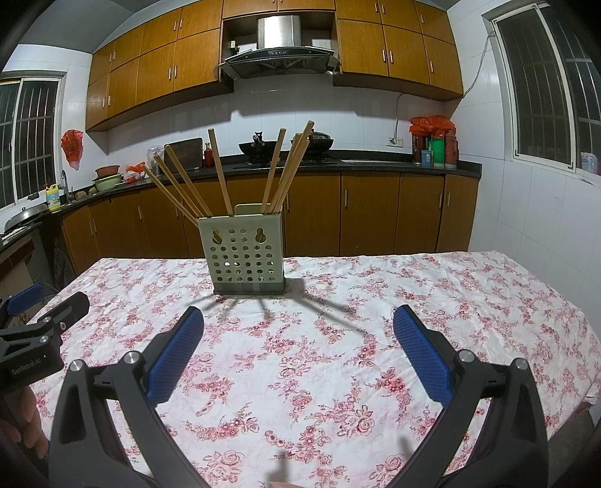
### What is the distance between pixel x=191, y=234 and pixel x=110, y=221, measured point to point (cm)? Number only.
83.6

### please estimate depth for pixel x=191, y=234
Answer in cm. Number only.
160.2

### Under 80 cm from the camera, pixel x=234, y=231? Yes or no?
yes

